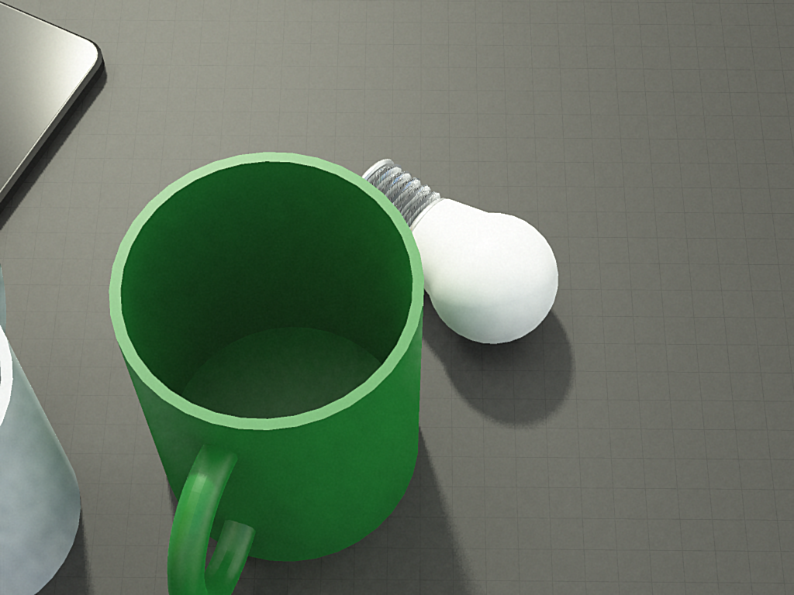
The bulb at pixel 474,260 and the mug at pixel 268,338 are 77 mm apart.
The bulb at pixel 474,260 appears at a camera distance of 484 mm.
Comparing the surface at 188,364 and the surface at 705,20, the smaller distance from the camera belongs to the surface at 188,364.
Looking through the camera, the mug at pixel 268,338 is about 512 mm away.
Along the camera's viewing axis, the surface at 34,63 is 559 mm out.
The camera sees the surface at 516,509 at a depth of 489 mm.
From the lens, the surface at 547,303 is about 493 mm away.
